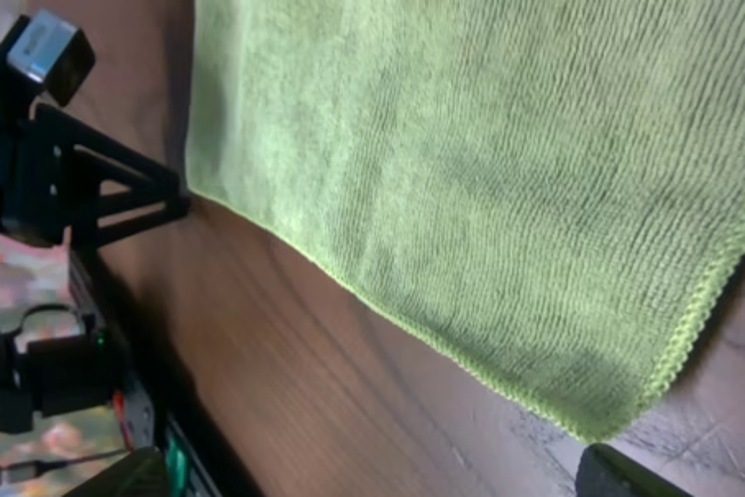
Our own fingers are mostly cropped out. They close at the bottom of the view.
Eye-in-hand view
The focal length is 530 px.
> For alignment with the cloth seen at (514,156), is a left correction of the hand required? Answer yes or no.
no
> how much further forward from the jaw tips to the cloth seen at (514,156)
9.6 cm
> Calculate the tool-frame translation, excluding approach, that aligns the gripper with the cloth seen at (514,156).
4.5 cm to the right; 4.1 cm up
